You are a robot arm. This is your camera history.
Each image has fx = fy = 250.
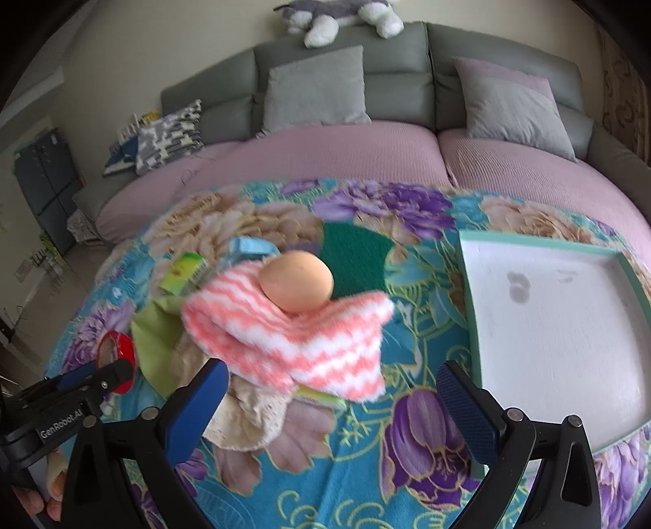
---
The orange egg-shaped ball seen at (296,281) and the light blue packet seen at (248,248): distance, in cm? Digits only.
8.4
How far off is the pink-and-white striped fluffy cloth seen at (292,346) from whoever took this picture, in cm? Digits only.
13.4
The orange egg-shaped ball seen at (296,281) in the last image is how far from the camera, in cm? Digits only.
16.2
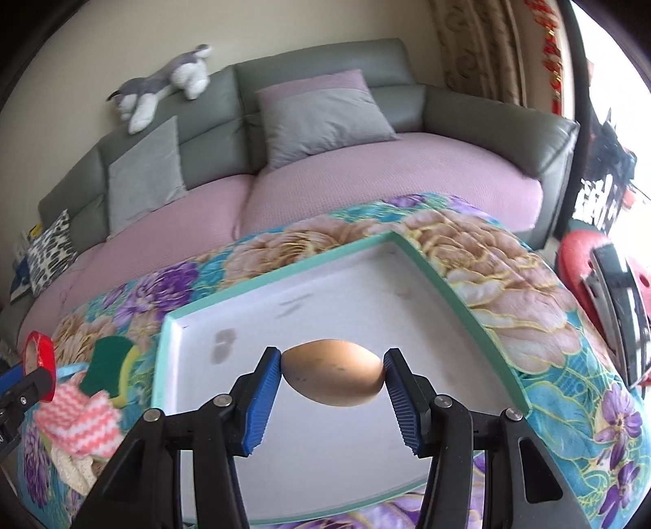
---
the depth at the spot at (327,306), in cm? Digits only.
25.4
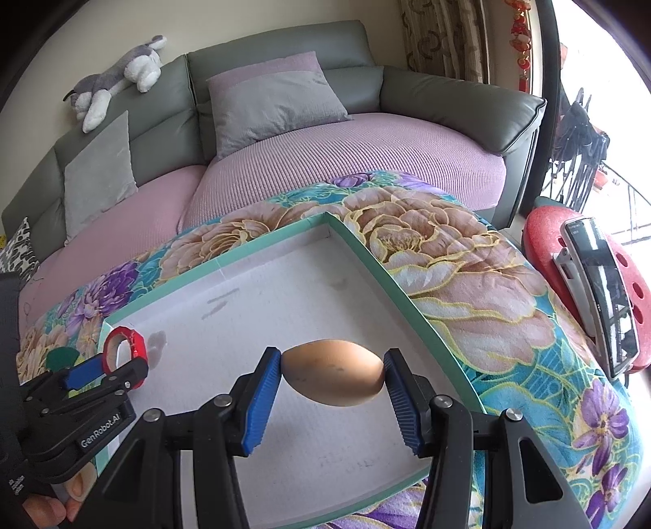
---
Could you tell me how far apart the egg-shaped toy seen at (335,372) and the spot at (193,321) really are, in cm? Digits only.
18.2
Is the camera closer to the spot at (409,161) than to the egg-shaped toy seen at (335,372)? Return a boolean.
false
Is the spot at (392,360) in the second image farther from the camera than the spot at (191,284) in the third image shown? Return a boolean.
false
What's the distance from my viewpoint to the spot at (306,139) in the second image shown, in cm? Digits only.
64.8
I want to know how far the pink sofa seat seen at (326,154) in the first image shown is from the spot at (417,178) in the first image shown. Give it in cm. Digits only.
22.0
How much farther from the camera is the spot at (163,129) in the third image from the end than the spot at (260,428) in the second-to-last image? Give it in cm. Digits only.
77.5
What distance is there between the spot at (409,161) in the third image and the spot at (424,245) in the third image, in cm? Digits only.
30.6
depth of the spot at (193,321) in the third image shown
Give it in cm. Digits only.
21.7
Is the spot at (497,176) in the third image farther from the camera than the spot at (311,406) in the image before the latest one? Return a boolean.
true
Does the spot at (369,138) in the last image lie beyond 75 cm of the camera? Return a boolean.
false
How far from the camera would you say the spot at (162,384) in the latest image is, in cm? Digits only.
17.7
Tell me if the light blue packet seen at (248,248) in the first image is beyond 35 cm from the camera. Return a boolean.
false
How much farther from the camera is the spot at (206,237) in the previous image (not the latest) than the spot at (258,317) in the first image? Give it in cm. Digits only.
33.7
